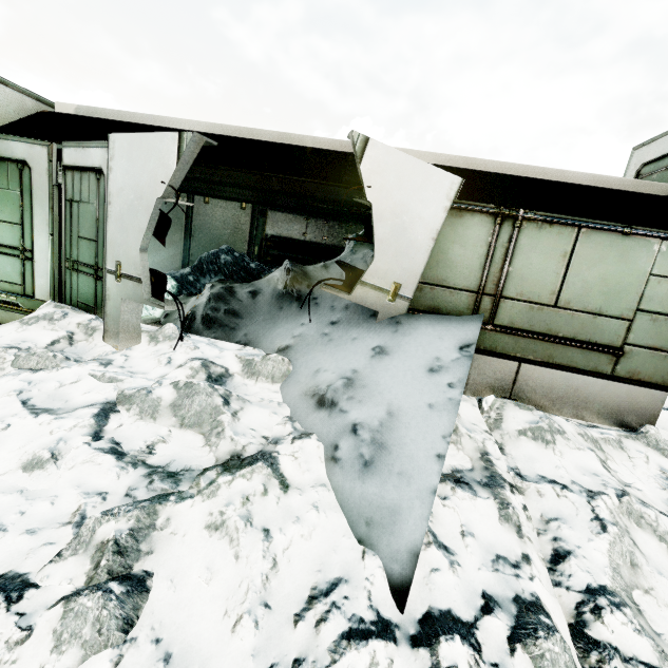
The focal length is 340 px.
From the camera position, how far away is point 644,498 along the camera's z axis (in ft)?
10.6

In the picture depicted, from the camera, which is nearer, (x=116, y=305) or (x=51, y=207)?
(x=116, y=305)

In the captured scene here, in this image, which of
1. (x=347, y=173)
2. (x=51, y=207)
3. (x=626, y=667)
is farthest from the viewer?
(x=51, y=207)

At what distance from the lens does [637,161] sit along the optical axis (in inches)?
225

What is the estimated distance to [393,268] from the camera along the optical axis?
439 centimetres

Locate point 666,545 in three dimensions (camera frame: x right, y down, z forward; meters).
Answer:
(2.71, 1.72, 2.75)

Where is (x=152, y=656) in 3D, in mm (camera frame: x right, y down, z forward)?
(-871, 1549, 1616)

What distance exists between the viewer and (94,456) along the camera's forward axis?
8.59 feet

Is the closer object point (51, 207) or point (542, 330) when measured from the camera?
point (542, 330)

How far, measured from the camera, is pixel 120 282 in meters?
4.20

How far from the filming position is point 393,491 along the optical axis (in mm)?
2594

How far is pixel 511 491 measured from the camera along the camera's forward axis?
9.86 ft

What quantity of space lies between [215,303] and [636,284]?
19.6 feet

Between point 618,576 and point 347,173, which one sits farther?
point 347,173

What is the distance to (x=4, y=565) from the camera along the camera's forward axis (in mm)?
1866

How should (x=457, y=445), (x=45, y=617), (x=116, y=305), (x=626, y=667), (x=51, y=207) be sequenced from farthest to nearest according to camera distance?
(x=51, y=207)
(x=116, y=305)
(x=457, y=445)
(x=626, y=667)
(x=45, y=617)

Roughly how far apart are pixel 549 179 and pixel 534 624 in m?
5.38

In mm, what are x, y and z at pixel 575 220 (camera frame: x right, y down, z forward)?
(2899, -1367, 4057)

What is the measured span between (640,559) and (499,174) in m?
4.77

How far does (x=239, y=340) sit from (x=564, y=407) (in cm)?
472

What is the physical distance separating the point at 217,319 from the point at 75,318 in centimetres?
193

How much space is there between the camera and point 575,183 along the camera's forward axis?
5.12 metres

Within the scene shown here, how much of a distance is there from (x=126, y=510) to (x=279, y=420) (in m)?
1.64
